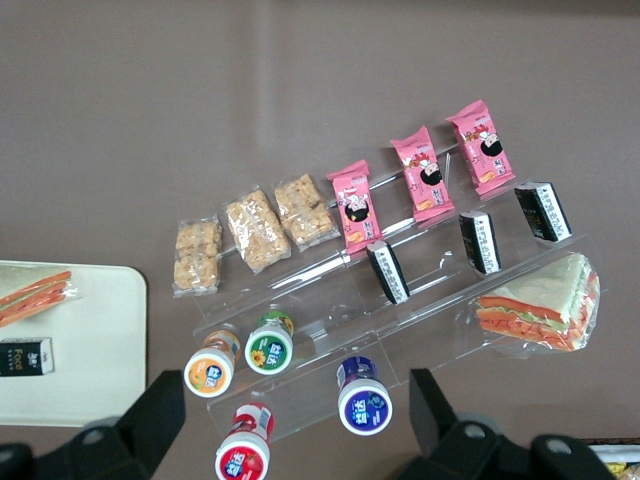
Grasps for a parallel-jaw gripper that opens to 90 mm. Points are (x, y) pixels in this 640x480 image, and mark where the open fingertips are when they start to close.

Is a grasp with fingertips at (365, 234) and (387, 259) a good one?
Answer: No

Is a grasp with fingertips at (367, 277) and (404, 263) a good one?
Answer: Yes

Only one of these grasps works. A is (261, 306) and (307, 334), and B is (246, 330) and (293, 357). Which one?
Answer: B

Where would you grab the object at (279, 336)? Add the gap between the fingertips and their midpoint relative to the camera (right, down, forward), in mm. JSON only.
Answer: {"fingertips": [[242, 333], [299, 351]], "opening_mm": 75, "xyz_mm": [-66, 128, 481]}

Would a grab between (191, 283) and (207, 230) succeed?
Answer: No

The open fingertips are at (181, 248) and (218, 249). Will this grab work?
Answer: No

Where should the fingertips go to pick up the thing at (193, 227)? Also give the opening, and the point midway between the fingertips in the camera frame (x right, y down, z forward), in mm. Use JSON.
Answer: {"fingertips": [[171, 257], [227, 256]], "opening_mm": 85, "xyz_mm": [-188, 25, 582]}

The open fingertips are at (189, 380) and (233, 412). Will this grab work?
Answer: No

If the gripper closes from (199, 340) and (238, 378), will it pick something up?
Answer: Yes

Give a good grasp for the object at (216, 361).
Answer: [[189, 347], [242, 377]]

